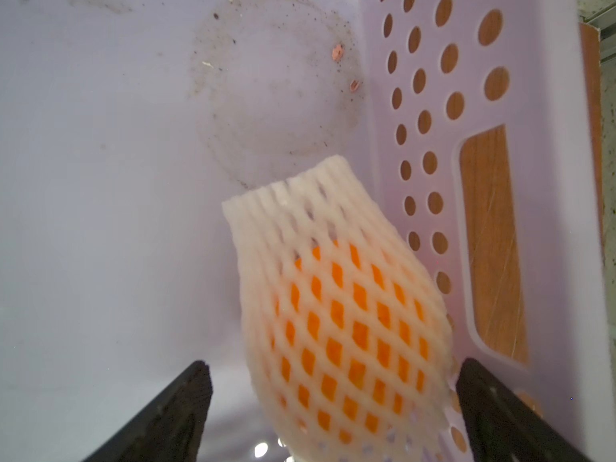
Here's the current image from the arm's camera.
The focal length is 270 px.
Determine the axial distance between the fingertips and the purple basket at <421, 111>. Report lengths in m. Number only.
0.046

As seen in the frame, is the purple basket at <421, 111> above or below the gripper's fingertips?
above

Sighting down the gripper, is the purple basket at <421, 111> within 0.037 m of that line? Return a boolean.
false

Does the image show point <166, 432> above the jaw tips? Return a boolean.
false

